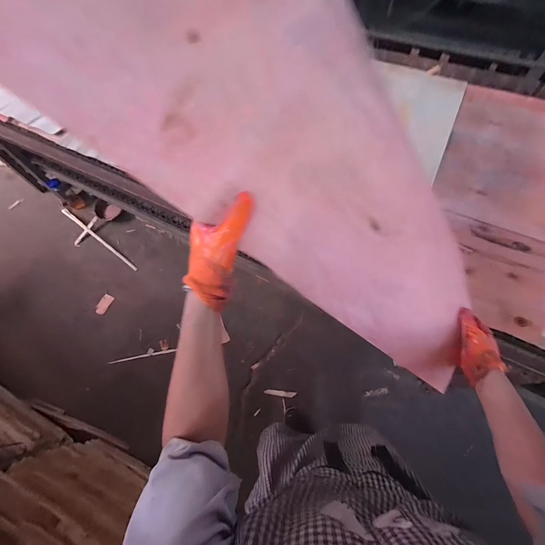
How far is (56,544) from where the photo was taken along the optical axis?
65.8cm

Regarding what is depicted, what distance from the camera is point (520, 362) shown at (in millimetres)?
859

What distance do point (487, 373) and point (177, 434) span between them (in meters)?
0.579

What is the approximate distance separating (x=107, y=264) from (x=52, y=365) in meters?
0.660

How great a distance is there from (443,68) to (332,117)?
1.408m

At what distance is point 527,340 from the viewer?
829mm

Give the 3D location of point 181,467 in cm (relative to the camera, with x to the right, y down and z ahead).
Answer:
(-10.5, 22.6, 30.1)

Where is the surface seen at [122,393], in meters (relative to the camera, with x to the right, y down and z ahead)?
(-0.927, 0.752, 1.613)

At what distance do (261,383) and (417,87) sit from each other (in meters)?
1.714

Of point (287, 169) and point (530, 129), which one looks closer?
point (287, 169)

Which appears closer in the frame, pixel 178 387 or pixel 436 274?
pixel 178 387

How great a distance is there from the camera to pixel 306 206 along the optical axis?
405 millimetres

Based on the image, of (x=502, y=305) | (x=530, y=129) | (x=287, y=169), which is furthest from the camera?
(x=530, y=129)

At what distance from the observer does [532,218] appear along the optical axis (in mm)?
1007

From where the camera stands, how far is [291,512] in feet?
0.967

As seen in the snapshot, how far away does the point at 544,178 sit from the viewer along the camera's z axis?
1050 millimetres

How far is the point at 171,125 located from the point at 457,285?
0.677 meters

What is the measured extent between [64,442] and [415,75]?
91.04 inches

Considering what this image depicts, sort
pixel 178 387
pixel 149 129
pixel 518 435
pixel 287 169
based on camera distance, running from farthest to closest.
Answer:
pixel 518 435 → pixel 287 169 → pixel 178 387 → pixel 149 129

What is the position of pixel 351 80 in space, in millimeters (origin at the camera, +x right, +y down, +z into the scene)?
(150, -365, 494)

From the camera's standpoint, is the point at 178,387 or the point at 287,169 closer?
the point at 178,387

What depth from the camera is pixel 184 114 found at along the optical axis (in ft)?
1.089

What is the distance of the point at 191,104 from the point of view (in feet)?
1.102
